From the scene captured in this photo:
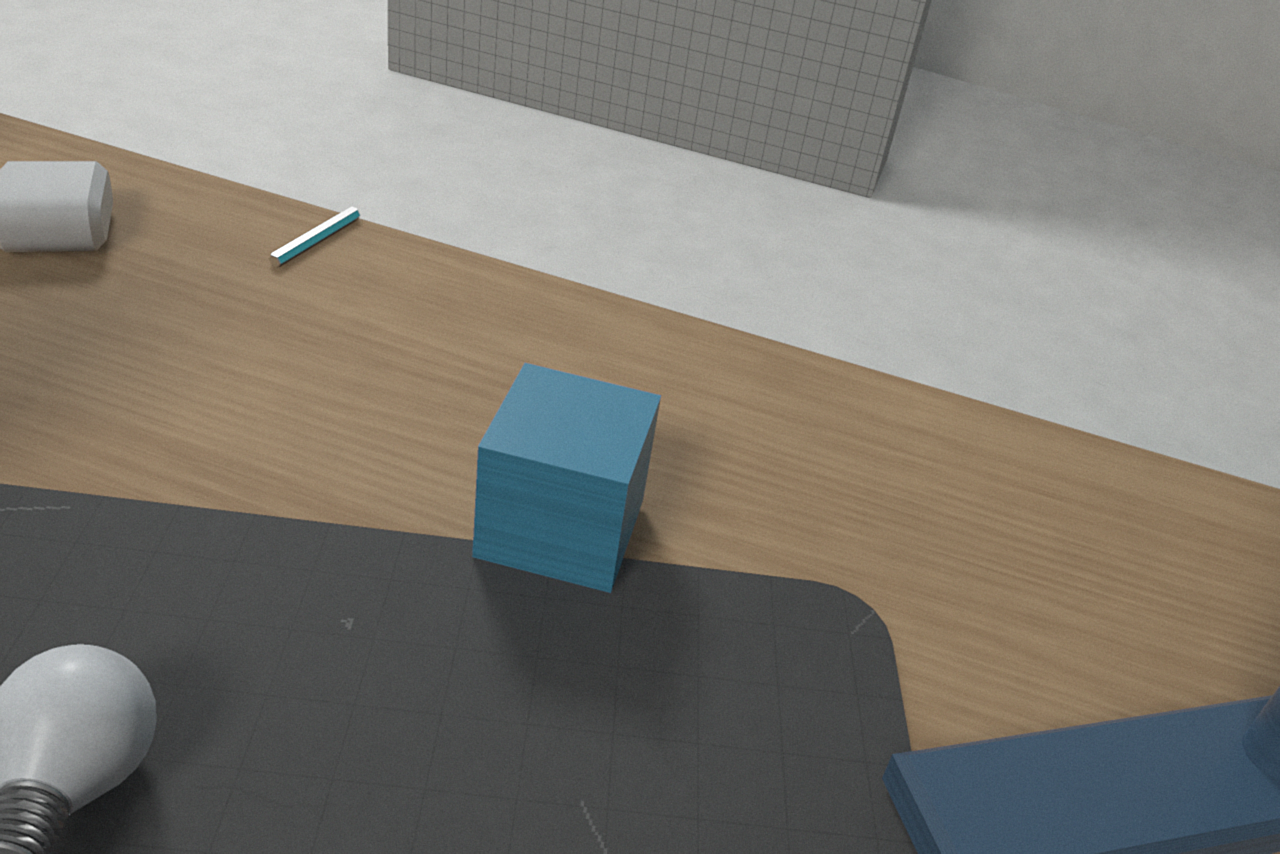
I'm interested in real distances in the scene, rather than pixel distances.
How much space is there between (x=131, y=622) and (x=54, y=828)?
2.32 inches

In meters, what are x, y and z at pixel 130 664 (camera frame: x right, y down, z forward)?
(-0.091, 0.043, 0.207)

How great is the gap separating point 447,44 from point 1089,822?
6.460 feet

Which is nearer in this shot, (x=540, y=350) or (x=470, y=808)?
(x=470, y=808)

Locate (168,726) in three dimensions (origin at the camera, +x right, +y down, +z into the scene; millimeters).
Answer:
(-91, 58, 222)

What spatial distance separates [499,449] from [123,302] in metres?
0.151

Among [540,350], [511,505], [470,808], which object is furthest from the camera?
[540,350]

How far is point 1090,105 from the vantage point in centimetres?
231.2

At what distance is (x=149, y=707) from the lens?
205 mm

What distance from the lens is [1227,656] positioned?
0.276m

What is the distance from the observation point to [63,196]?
1.113 ft

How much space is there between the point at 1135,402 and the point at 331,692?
148.0 cm

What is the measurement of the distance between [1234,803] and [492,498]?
16.2cm

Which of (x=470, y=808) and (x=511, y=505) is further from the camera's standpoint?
(x=511, y=505)

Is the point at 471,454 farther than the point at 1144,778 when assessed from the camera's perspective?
Yes

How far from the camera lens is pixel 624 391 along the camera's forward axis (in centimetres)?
26.9

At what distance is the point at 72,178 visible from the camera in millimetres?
348

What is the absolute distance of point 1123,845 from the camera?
0.214m

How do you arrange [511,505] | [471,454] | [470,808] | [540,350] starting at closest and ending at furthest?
[470,808] → [511,505] → [471,454] → [540,350]

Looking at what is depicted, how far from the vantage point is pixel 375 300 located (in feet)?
1.144

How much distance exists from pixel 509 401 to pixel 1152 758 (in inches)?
6.04

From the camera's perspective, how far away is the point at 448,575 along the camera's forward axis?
26.2cm

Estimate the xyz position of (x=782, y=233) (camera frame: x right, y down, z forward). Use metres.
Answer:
(0.219, -0.297, 1.770)
